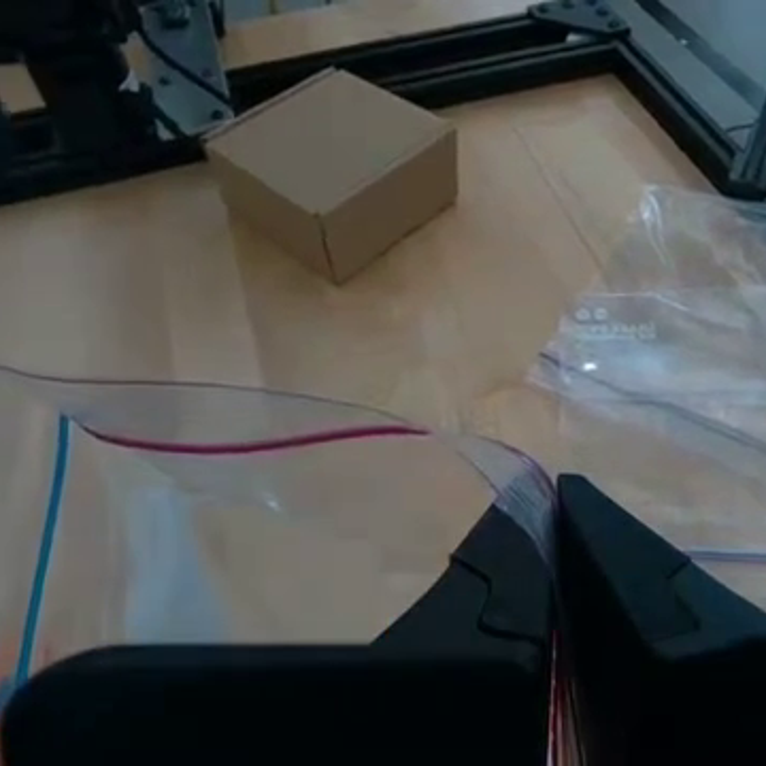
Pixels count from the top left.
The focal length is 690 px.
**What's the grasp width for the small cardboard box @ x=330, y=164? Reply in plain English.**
0.118 meters wide.

